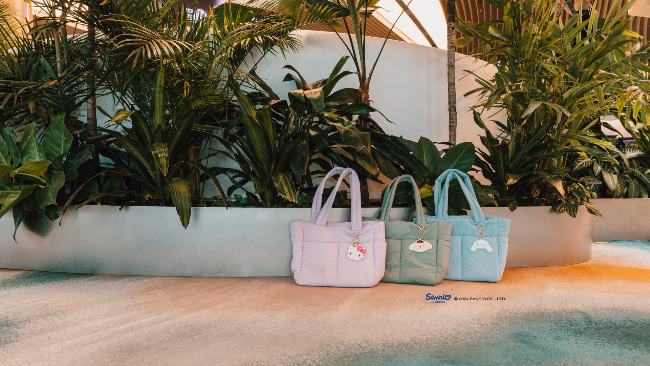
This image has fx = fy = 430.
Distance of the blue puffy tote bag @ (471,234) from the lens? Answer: 5.0 feet
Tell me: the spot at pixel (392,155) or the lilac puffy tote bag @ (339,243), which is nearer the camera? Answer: the lilac puffy tote bag @ (339,243)
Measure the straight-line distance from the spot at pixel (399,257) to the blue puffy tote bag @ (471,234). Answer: 0.9 feet
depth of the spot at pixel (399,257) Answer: 4.9 feet
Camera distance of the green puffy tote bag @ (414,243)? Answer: 4.9 feet
